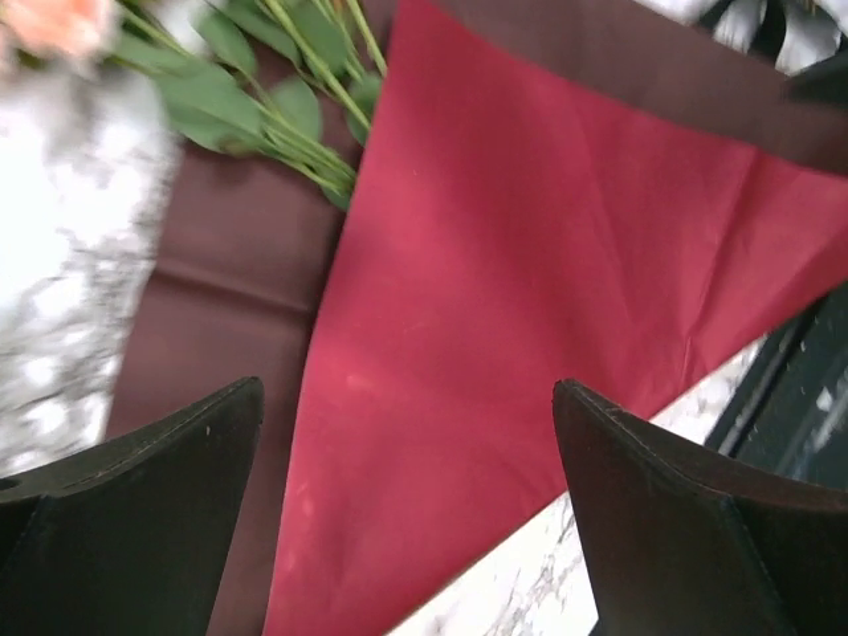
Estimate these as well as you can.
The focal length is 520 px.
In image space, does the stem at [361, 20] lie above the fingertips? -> yes
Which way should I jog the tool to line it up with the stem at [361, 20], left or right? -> left
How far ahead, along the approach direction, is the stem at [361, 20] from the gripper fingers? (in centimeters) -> about 20.9 cm
